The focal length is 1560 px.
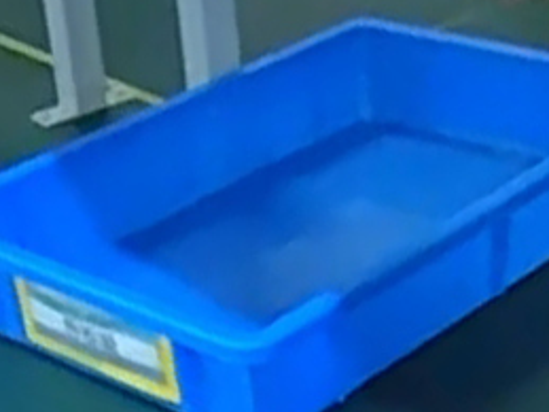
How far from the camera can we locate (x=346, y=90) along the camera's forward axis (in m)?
1.151

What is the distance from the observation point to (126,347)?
0.849 m

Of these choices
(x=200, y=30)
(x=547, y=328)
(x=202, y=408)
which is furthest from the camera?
(x=200, y=30)

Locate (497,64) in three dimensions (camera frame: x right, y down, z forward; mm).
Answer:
(162, -102, 1151)

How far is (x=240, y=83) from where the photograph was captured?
1112 mm

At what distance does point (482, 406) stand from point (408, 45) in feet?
1.255

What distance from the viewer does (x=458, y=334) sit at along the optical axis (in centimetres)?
88.6

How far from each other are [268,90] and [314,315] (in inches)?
14.40

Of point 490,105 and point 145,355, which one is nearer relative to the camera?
point 145,355

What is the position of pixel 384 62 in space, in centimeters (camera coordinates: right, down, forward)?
(8.0, -10.4, 114.8)

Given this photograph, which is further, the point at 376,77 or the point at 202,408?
the point at 376,77

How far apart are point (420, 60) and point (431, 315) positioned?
33.0 centimetres

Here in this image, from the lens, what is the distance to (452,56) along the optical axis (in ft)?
3.767

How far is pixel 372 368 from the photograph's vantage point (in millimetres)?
849

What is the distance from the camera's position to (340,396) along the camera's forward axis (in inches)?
32.85

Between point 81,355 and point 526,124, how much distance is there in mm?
416

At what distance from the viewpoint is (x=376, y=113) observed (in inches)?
45.57

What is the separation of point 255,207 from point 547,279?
247mm

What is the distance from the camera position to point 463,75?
3.781ft

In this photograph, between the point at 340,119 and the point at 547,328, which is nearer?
the point at 547,328

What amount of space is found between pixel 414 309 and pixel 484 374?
0.053m

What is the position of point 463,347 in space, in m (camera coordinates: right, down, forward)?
(0.105, 0.079, 0.877)

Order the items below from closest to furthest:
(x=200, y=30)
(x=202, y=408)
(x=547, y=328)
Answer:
1. (x=202, y=408)
2. (x=547, y=328)
3. (x=200, y=30)
